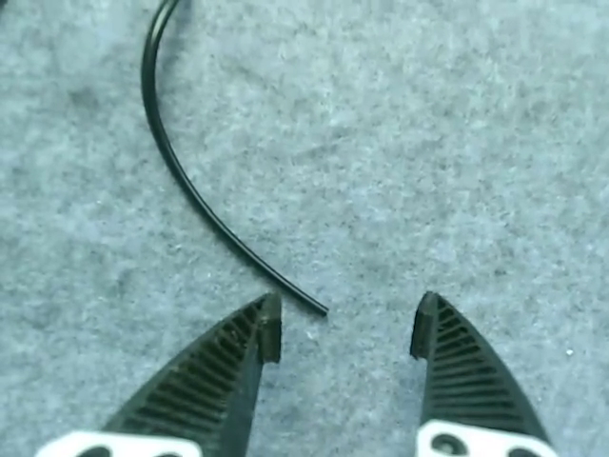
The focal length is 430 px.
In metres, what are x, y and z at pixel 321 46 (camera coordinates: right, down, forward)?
(0.002, -0.059, 0.139)

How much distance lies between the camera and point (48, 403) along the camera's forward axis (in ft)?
0.418

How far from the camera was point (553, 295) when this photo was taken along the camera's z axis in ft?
0.460

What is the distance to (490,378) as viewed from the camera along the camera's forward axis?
0.091m

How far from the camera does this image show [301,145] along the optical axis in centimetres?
13.7

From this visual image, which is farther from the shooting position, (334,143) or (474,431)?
(334,143)

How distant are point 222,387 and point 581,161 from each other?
133 mm

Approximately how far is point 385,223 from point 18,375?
0.394ft

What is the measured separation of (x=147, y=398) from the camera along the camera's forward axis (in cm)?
8.6

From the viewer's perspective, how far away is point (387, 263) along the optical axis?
137mm

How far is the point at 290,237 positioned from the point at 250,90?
0.048 metres

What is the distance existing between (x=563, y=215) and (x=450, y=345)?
71 millimetres

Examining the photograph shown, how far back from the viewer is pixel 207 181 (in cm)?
13.4

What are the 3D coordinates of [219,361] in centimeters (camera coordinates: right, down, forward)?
(-2.1, 3.0, 9.7)

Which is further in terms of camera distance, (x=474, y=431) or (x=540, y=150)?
(x=540, y=150)

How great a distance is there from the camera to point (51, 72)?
13.1 cm

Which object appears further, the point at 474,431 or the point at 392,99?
the point at 392,99
